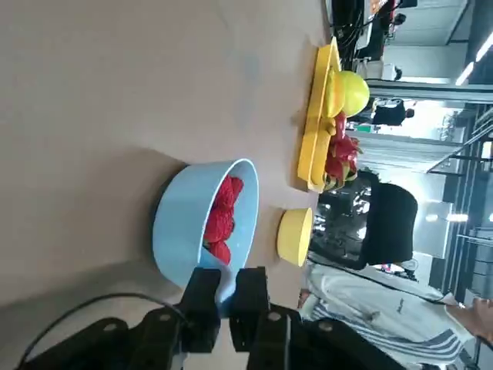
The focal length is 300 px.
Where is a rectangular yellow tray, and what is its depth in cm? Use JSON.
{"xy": [327, 57], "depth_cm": 62.1}
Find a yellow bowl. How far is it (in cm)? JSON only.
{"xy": [296, 221], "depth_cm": 55.4}
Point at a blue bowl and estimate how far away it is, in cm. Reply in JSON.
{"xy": [186, 204], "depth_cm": 19.5}
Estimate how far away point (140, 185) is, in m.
0.203
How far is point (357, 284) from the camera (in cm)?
134.5
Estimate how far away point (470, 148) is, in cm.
571.2
